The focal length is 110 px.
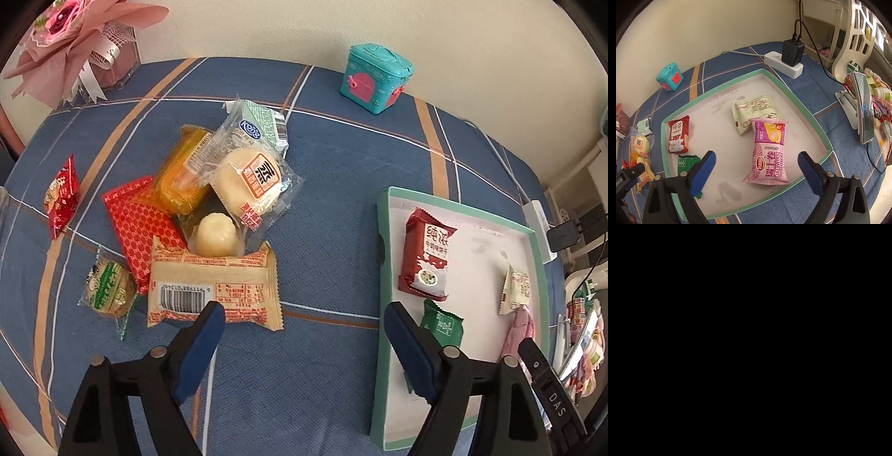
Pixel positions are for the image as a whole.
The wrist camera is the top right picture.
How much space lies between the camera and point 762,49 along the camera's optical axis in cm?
34.6

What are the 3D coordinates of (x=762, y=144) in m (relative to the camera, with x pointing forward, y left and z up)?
(0.137, -0.009, -0.030)

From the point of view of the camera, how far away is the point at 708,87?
0.26 metres

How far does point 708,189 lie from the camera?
0.14 m

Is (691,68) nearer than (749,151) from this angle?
No

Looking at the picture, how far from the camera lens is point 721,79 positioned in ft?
0.86

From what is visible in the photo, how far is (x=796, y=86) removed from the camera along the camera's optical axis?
0.774 ft

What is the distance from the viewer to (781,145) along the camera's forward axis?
14.0cm

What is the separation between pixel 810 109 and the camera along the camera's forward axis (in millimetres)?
202

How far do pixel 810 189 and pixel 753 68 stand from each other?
319 mm

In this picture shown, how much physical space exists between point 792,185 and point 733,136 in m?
0.13

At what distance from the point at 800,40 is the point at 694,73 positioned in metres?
0.35

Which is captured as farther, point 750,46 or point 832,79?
point 750,46

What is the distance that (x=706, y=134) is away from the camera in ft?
0.63

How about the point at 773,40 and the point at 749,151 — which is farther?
the point at 773,40

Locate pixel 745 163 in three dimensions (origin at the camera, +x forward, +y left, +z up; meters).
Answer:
(0.163, 0.017, -0.069)

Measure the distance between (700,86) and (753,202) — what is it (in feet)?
0.99
